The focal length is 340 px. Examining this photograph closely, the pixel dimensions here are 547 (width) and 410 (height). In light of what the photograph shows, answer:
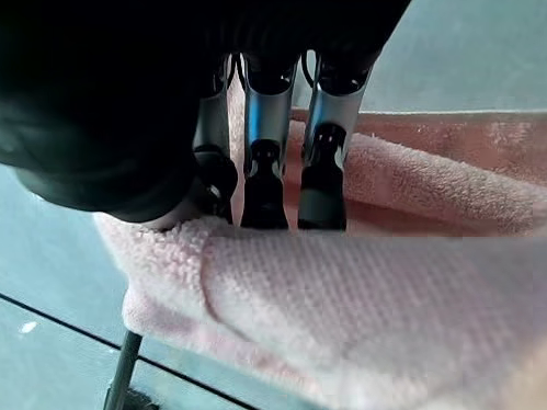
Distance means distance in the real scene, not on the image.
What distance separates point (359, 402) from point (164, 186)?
3.34 inches

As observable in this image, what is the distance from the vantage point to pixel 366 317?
0.287 ft

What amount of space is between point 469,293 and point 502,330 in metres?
0.018

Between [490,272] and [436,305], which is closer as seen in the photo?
[436,305]

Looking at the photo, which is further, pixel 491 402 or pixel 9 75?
pixel 491 402

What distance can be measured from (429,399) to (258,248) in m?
0.067

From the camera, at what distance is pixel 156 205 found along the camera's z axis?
0.077 m

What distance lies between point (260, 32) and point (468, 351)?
0.093 m

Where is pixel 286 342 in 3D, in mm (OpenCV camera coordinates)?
(4, 38, 94)

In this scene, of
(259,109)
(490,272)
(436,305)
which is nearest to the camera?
(436,305)

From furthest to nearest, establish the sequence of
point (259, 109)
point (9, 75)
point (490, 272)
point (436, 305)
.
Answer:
point (259, 109), point (490, 272), point (436, 305), point (9, 75)

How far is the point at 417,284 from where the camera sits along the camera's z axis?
0.298ft

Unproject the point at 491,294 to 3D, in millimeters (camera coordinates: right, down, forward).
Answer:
(62, 26, 104)

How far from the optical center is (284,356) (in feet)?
0.328

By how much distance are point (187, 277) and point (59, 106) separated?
61 millimetres

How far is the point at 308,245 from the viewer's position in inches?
3.83

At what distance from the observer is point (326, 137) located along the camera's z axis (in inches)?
5.55

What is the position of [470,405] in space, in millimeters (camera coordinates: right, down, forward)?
(60, 61, 107)

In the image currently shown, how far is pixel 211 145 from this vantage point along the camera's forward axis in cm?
12.6

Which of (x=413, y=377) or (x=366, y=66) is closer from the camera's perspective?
(x=413, y=377)

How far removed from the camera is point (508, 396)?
4.32 inches

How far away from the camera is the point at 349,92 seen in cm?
13.1

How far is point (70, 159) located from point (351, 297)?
0.070 m
